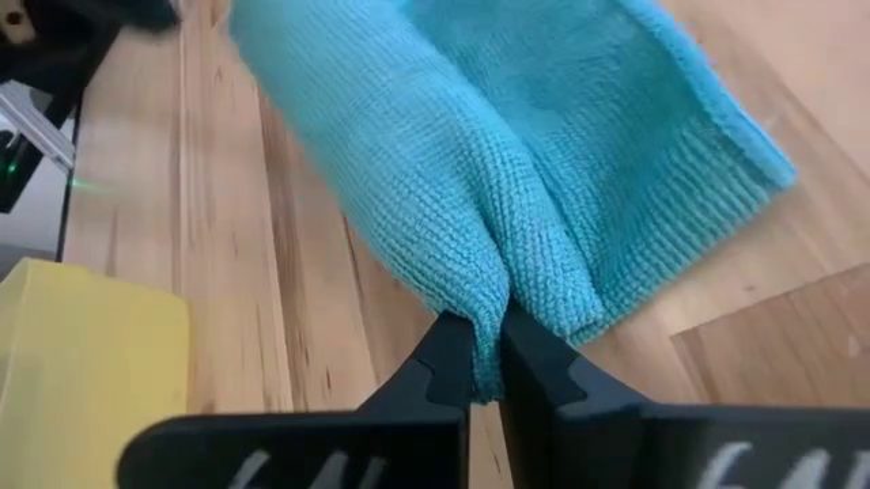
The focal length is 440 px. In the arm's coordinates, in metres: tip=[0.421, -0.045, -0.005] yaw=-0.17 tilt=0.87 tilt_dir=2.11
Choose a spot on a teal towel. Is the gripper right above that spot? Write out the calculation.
Teal towel: at (506, 277)
Spot straight below the gripper: (503, 323)
Error right in the picture ≈ 0.008 m
Error up in the picture ≈ 0.008 m
Picture right, in the arm's axes = (cos(yaw), sin(yaw)) = (cos(-0.17), sin(-0.17)) = (0.986, -0.169)
Picture up, in the arm's axes = (-sin(yaw), cos(yaw)) = (0.169, 0.986)
Move = error right × picture right + error up × picture up = 0.008 × (0.986, -0.169) + 0.008 × (0.169, 0.986) = (0.009, 0.007) m
Target = tip + move = (0.421, -0.045) + (0.009, 0.007) = (0.430, -0.038) m
Distance to move = √(0.009² + 0.007²) = 0.011 m
Lined up (within 0.02 m)? 0.011 < 0.02, so yes
